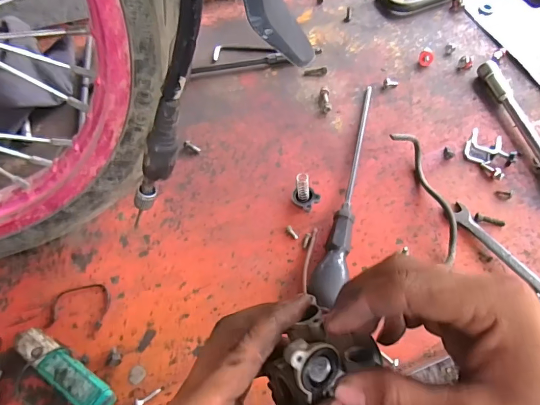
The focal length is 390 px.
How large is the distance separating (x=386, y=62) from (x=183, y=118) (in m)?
0.284

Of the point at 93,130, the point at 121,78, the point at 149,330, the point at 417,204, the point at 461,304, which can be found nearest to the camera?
the point at 461,304

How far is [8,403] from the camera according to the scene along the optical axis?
1.153ft

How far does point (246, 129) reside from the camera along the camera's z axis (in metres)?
0.485

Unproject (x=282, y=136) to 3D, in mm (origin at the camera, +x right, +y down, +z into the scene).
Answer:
(16, -80, 476)

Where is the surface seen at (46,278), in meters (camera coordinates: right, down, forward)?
(-0.217, 0.075, 0.408)

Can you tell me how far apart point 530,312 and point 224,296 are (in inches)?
11.08

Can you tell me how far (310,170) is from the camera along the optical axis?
45.1 cm

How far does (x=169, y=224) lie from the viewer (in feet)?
1.407

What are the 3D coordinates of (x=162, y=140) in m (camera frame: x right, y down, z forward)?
(-0.066, -0.038, 0.249)

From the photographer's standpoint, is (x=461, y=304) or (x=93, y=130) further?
(x=93, y=130)

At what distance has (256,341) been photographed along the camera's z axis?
0.657 feet

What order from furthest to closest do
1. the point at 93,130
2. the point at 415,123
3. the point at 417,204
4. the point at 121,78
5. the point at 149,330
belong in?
the point at 415,123, the point at 417,204, the point at 149,330, the point at 93,130, the point at 121,78

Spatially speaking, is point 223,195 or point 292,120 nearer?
point 223,195

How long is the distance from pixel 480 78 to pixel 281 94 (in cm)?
26.4

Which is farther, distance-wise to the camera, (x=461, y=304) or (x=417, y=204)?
(x=417, y=204)

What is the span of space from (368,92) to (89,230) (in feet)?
1.205

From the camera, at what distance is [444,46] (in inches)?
21.16

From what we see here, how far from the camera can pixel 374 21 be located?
57.6cm

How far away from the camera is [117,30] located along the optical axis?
0.803ft

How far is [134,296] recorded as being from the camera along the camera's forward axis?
1.281ft

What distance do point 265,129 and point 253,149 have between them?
0.033 meters

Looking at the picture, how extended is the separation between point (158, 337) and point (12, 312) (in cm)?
14.1
